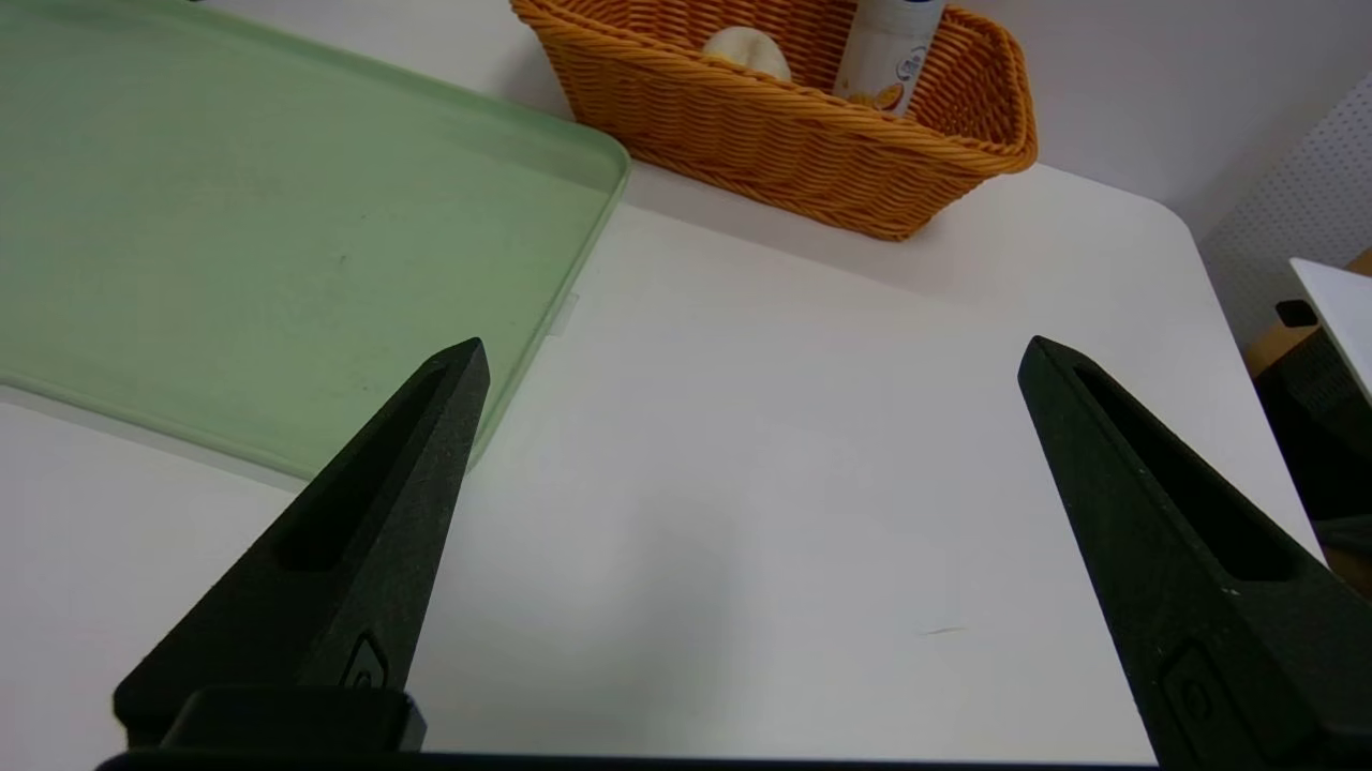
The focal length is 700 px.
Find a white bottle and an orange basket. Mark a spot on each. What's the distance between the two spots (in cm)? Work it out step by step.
White bottle: pixel (874, 65), depth ≈ 42.2 cm
Orange basket: pixel (864, 169), depth ≈ 38.5 cm
Difference in the image plane ≈ 7.7 cm
Depth difference = 42.2 - 38.5 = 3.7 cm
Straight-line distance = √(difference in the image plane² + depth difference²) = √(7.7² + 3.7²) = 8.5 cm
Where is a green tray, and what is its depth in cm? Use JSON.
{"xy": [293, 215], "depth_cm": 34.4}
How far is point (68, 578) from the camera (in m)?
0.22
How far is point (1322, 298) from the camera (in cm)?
100.2
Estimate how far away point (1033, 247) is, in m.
0.47
